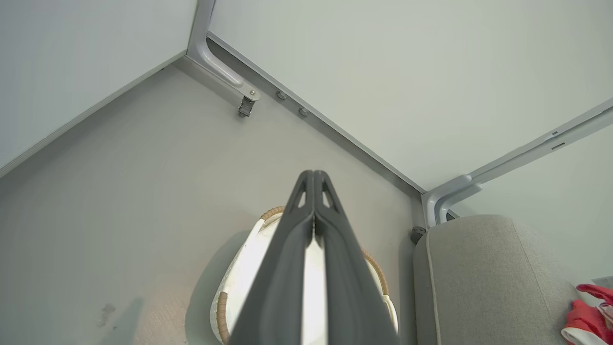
Of pixel (536, 68) and pixel (396, 140), the more distant from the viewpoint is pixel (396, 140).
Checking pixel (171, 127) against pixel (156, 213), the one with less depth is pixel (156, 213).
Measured from the camera, the farther of pixel (493, 35) and pixel (400, 120) is pixel (400, 120).
Pixel (171, 127) and pixel (400, 120) are 63 cm apart.
